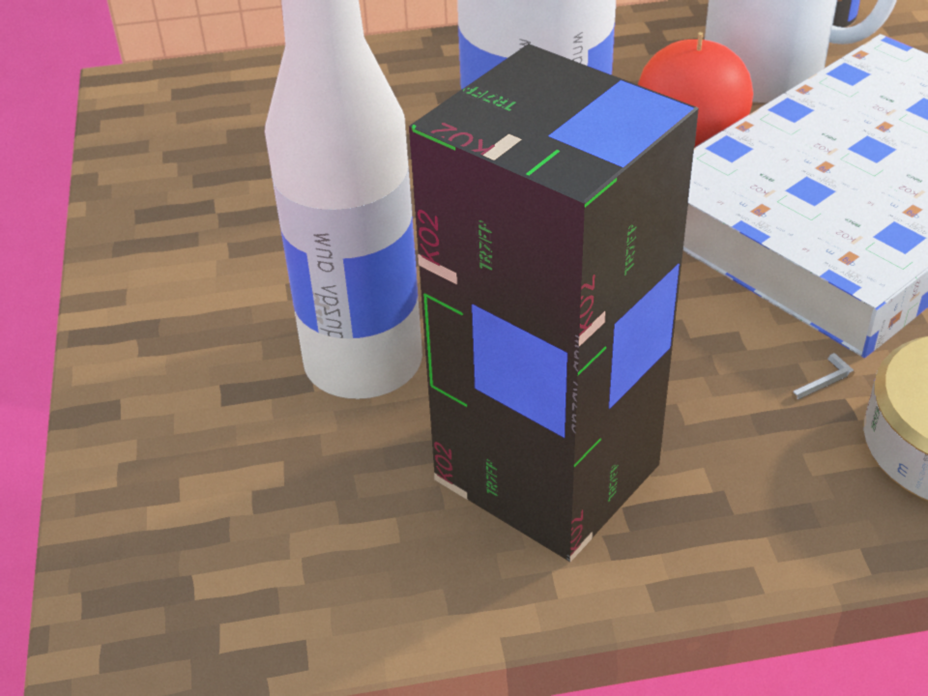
- From this vantage point, how far off is the surface at column 334, row 154? Reply in plain English.
- The camera is 52.2 cm from the surface at column 334, row 154.
- If I'm looking through this camera, how far away is the box @ column 550, row 287? Reply in plain English.
- Roughly 44.7 cm from the viewpoint.
- i need the depth for the book @ column 826, row 197
Reply in plain English.
- Looks like 66.9 cm.
- Which is at less depth: the surface at column 591, row 69 or the surface at column 404, row 152? Reply in plain English.
- The surface at column 591, row 69 is nearer.
